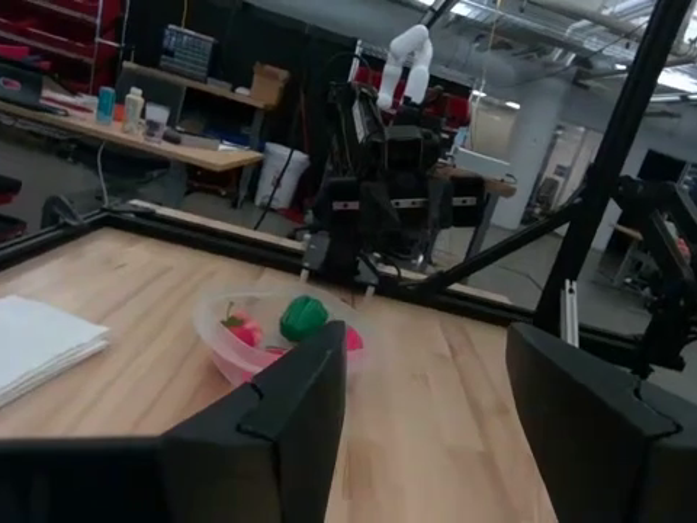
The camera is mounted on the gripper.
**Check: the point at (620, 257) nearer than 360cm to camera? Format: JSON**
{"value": false}

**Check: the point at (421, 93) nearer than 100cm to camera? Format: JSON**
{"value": false}

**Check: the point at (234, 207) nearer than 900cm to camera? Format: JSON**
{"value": true}

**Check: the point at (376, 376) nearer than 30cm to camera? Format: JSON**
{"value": false}

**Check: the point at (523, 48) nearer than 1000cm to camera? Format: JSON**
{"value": true}

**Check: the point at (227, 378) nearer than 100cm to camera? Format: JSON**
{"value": true}

